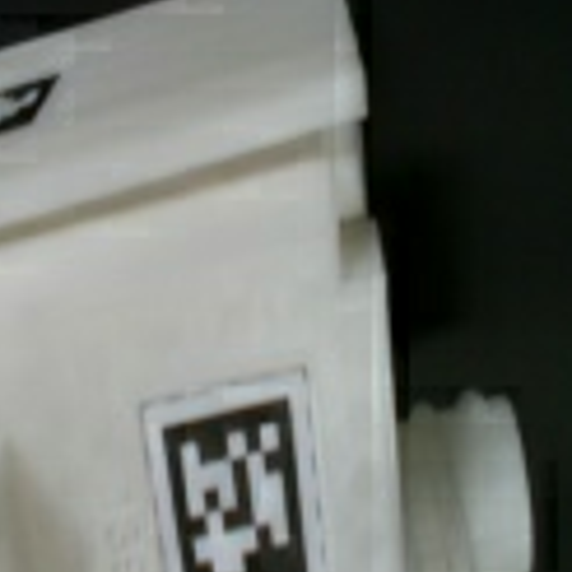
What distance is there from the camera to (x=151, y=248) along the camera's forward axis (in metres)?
0.10

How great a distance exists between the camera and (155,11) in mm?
149

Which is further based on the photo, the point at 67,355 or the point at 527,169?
the point at 527,169

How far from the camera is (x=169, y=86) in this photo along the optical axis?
0.374ft

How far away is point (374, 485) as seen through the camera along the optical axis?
0.12 metres

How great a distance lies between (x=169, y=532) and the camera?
116 mm

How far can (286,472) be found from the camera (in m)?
0.11

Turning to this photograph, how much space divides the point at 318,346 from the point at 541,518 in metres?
0.10

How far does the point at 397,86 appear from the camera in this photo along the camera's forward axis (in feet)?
0.52

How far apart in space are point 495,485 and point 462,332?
0.04 meters

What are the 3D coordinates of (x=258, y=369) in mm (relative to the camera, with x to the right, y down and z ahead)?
(-4, 7, 110)

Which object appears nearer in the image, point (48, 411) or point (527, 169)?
point (48, 411)

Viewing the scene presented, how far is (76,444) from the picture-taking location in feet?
0.37

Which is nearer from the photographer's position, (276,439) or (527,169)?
(276,439)

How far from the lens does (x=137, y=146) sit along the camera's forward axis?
10.3cm

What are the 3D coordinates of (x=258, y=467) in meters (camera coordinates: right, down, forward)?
(-0.004, 0.016, 0.114)

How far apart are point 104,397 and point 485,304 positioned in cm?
9.5

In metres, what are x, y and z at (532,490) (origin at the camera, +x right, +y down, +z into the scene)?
(0.060, 0.028, 0.181)

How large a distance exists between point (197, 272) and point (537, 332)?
97mm

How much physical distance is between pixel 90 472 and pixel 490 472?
0.240 ft
